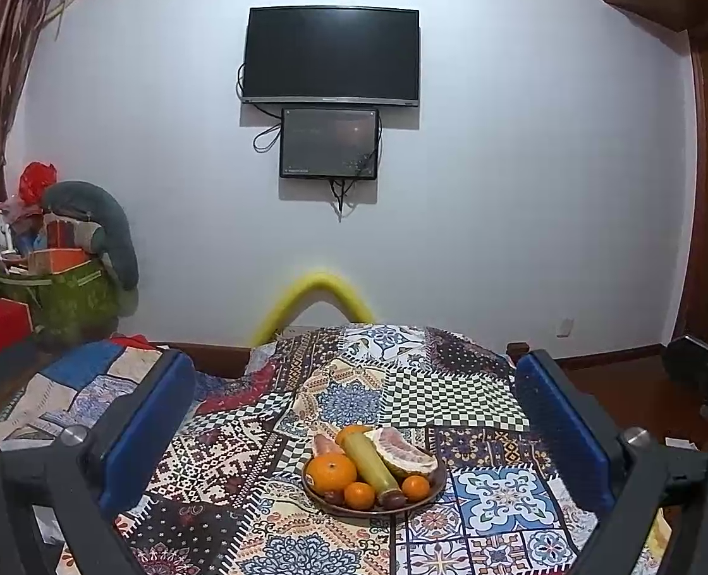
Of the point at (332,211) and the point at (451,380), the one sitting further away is the point at (332,211).
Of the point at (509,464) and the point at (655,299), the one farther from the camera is the point at (655,299).
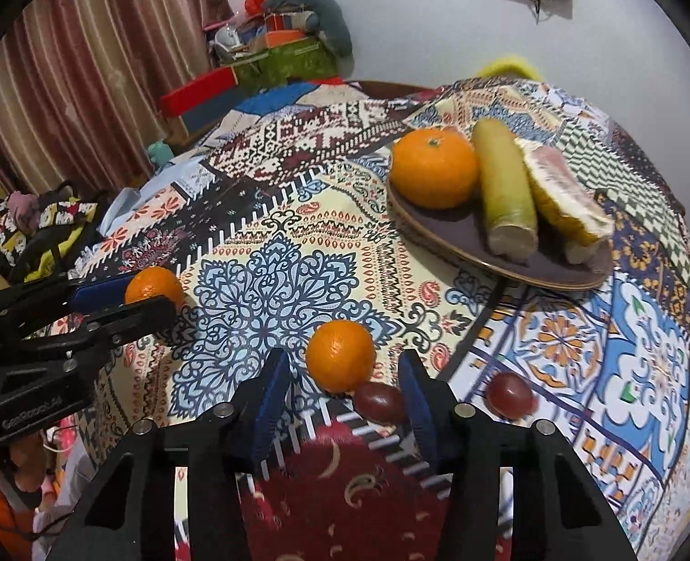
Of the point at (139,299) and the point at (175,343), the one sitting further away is the point at (175,343).
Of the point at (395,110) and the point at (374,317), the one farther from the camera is the point at (395,110).
